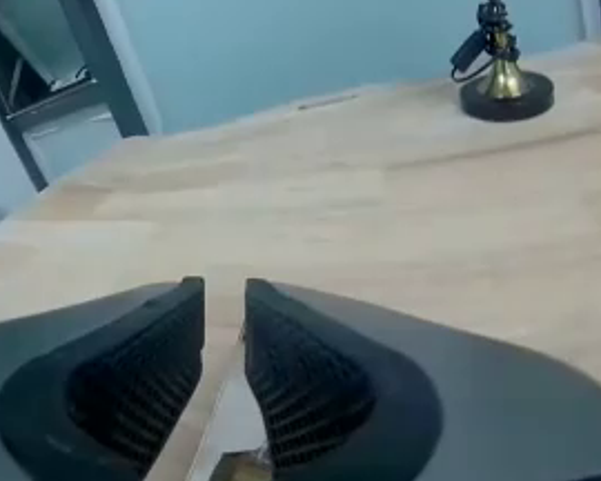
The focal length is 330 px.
1. Which lies at a shorter distance from the camera: the point at [321, 232] or the point at [221, 54]?
the point at [321, 232]
2. How far back from the lens is the point at [368, 283]?
287 millimetres
3. Give me the range from the camera to the point at [241, 226].
394 millimetres
4. Based on this photo, what's the distance between the point at [221, 54] and the point at [96, 266]?
884 millimetres
5. Need depth of the point at [404, 150] from the camera.
427 millimetres
6. Compare the depth of the point at [21, 214] and the point at [96, 266]; which is closer to the camera?
the point at [96, 266]
7. How far apart are the point at [404, 150] and the point at [21, 214] in real space, point to point?
765 millimetres
